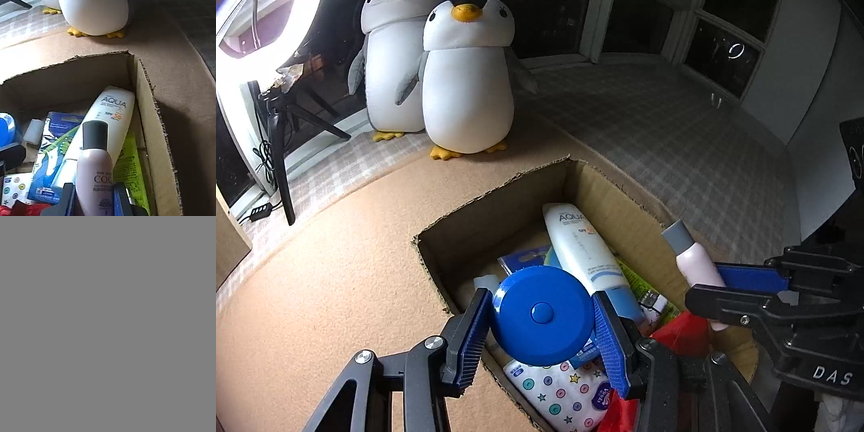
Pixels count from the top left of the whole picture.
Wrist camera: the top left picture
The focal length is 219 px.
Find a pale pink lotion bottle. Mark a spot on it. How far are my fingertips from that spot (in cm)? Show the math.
Where the fingertips would meet: at (95, 192), depth ≈ 12.9 cm
Pale pink lotion bottle: at (93, 188), depth ≈ 10.8 cm
Forward = object depth − fingertip depth = 10.8 − 12.9 = -2.1 cm
Right of the fingertips ≈ -0.1 cm
Down from the fingertips ≈ -0.8 cm
Total distance = √(forward² + right² + down²) = √((-2.1)² + (-0.1)² + (-0.8)²) = 2.2 cm
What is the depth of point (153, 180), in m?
0.205
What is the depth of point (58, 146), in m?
0.225
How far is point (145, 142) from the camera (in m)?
0.231
